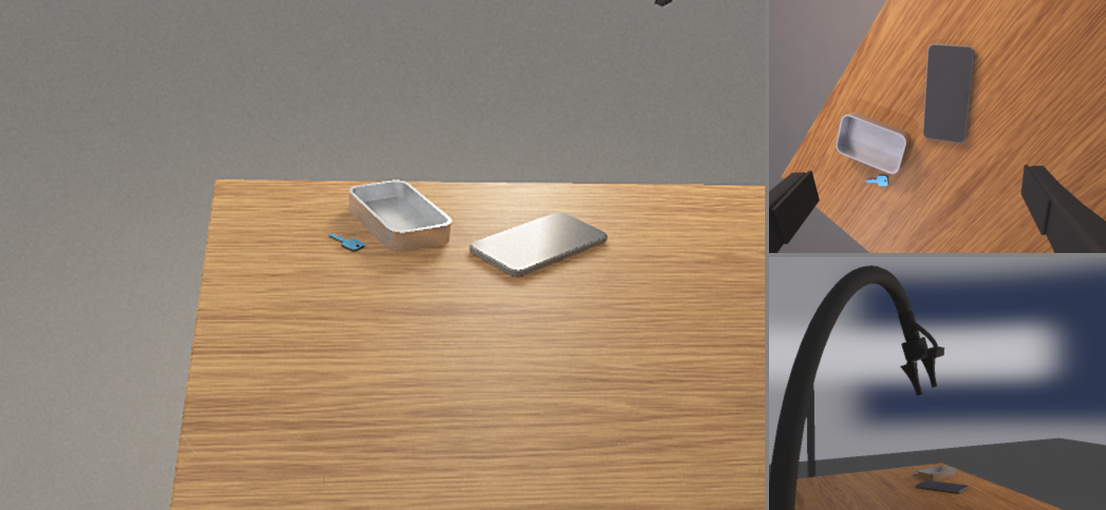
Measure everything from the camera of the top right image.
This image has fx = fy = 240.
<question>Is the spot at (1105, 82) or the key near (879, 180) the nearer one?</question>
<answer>spot at (1105, 82)</answer>
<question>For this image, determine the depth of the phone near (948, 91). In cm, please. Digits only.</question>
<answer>36.9</answer>
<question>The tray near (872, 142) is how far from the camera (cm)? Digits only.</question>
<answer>42.4</answer>
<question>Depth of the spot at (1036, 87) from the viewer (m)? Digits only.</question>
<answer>0.344</answer>
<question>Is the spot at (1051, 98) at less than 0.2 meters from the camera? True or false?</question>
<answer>False.</answer>
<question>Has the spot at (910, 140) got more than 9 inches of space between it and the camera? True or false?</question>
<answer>True.</answer>
